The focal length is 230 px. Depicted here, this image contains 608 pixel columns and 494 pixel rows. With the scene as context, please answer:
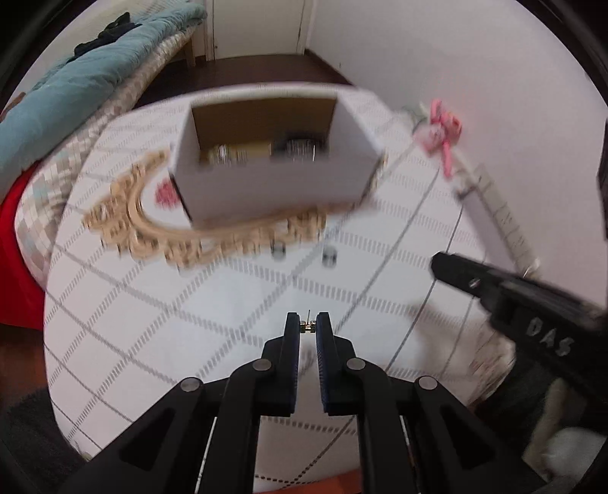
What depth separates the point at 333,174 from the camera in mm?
193

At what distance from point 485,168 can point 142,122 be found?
952 mm

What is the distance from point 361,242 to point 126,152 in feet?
1.140

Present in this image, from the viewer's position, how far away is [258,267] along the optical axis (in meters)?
0.196

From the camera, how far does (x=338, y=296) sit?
0.639 ft

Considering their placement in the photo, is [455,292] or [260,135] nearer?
[455,292]

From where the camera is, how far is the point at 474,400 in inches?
6.39

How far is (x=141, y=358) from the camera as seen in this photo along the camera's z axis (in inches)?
5.72

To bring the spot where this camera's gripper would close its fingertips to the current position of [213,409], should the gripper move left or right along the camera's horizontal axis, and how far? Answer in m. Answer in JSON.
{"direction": "left", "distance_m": 0.029}

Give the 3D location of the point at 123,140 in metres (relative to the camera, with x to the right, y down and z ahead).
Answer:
(-0.291, -0.188, 0.251)

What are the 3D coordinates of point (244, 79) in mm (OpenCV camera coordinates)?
(-417, -1207, 1205)

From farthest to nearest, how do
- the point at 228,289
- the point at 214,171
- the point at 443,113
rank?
the point at 443,113 > the point at 228,289 > the point at 214,171

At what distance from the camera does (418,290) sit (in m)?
0.208

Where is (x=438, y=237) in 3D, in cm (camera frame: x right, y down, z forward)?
(15.5, -2.3, 24.1)

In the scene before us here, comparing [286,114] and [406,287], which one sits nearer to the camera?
[406,287]

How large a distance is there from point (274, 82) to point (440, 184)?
1.461 metres

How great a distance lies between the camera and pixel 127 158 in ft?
0.770

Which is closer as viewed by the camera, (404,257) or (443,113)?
(404,257)

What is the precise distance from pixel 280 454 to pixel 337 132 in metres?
0.331

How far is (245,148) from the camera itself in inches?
10.11

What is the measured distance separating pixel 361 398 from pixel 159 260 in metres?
0.201

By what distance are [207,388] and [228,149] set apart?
0.264m

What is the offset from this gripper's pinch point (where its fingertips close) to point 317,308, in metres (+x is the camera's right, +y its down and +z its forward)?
(0.010, 0.007, 0.058)

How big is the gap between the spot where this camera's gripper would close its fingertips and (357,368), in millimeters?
64

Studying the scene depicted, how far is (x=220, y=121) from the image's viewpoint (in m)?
0.221

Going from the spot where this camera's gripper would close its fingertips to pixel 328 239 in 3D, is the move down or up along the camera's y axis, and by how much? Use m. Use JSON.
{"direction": "up", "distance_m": 0.051}

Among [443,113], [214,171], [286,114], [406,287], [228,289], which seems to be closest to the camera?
[214,171]
